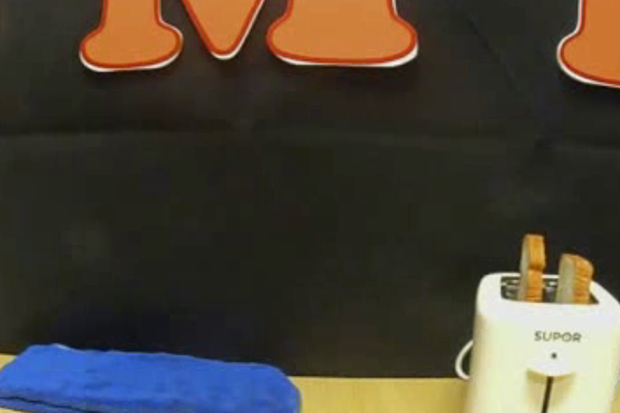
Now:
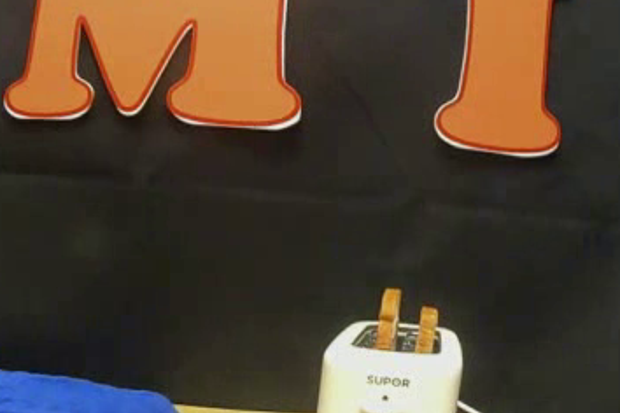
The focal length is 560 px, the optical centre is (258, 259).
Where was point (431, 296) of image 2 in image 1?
[570, 244]
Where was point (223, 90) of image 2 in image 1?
[329, 26]
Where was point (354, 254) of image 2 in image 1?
[481, 202]
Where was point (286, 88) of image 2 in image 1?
[399, 22]
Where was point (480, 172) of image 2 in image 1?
[605, 109]
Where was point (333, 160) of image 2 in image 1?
[452, 99]
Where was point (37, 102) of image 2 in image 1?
[118, 52]
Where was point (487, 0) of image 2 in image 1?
out of view
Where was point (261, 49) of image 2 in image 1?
out of view
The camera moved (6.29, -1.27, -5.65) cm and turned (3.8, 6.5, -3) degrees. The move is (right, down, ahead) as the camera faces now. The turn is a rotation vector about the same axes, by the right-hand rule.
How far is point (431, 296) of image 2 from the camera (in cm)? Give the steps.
Match in image 1: (570, 244)
Lens distortion: too large to triangulate
Depth ≈ 62.0 cm
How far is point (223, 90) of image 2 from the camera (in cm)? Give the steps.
Match in image 1: (329, 26)
Lens distortion: too large to triangulate
Depth ≈ 59.8 cm
